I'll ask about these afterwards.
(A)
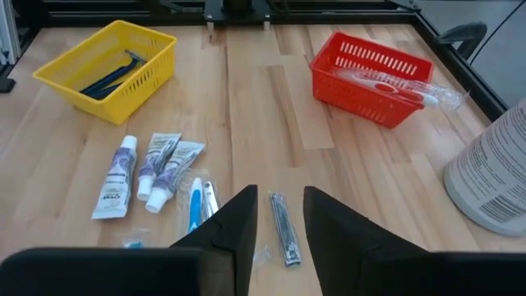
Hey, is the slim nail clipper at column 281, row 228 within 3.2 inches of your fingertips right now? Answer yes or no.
No
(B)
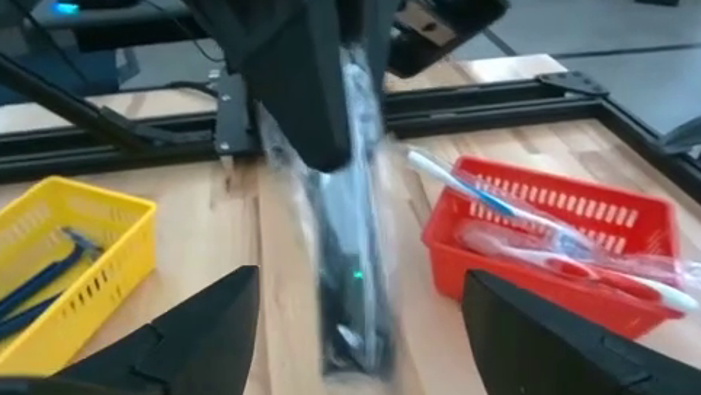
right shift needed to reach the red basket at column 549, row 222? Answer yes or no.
Yes
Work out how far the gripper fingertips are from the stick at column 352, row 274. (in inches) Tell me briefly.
From the end effector fingertips to the stick at column 352, row 274 it is 0.4 inches.
